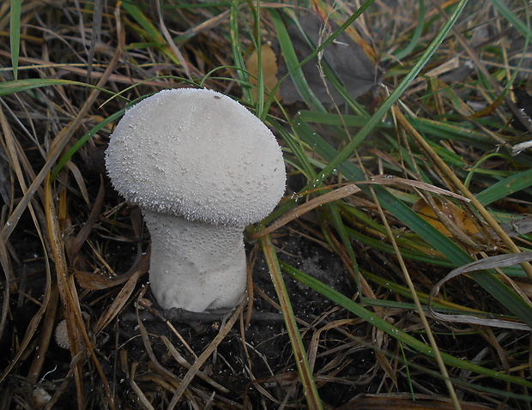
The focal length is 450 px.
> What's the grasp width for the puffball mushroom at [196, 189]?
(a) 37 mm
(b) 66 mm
b
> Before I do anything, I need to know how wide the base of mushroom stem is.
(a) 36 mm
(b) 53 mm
a
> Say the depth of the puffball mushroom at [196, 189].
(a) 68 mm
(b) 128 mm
b
